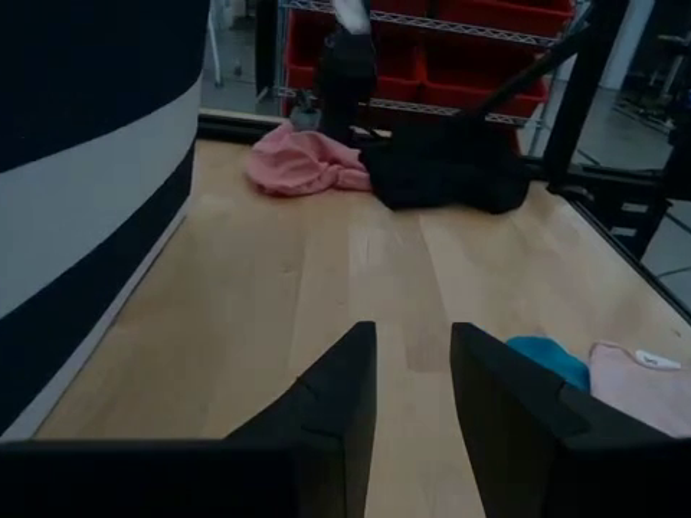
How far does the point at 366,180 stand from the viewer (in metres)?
0.619

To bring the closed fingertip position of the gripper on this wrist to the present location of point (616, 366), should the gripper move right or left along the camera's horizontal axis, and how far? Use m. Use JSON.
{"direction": "right", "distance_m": 0.180}

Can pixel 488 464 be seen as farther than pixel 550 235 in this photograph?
No

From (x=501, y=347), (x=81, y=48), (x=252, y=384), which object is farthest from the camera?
(x=252, y=384)

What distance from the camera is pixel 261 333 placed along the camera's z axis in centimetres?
34.6

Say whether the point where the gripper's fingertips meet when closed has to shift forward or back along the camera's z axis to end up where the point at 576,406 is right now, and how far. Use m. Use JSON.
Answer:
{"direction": "back", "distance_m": 0.044}

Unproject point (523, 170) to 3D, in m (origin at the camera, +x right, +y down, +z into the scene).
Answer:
(0.268, -0.134, 0.688)

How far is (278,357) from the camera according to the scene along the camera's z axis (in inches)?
12.84

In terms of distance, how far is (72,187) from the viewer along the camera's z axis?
22.7cm

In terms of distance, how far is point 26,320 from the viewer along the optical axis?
0.221 m

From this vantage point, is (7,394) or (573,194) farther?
(573,194)

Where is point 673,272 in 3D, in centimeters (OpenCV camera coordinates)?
(165.9, 6.9, 224.7)

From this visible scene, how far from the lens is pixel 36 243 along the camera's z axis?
0.211 m

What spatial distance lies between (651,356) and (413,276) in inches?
8.39

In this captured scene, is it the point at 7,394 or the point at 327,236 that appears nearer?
the point at 7,394

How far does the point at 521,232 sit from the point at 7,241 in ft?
1.705

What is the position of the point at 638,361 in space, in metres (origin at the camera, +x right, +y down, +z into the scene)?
(0.225, 0.079, 0.342)

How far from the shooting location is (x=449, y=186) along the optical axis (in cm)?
61.7

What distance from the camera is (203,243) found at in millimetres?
450

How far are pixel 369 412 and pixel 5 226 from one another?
174 mm

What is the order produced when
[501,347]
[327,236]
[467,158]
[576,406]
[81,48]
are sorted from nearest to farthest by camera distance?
[576,406] < [501,347] < [81,48] < [327,236] < [467,158]

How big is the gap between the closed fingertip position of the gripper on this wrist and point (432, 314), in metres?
0.292

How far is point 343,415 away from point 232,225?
1.471 feet

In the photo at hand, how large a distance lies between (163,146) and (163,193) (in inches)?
1.92

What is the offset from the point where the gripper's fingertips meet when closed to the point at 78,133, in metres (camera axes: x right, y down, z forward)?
(-0.138, -0.077, 0.110)

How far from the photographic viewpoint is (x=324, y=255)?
460mm

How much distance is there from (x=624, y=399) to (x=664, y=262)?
8.307ft
